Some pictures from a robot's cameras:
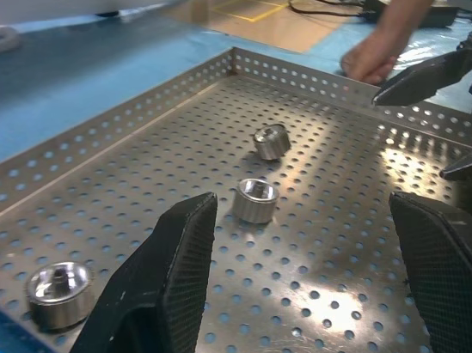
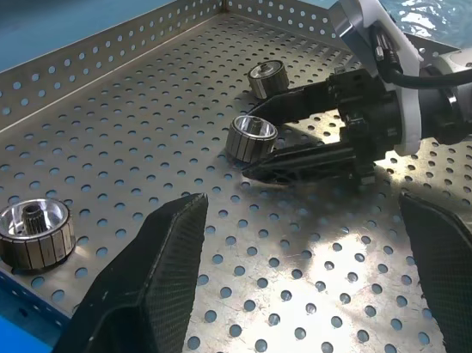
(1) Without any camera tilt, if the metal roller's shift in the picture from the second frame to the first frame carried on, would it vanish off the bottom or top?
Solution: Bottom
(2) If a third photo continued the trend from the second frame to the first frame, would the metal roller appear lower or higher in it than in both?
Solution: Lower
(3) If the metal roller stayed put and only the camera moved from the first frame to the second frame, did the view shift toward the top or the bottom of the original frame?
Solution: The bottom
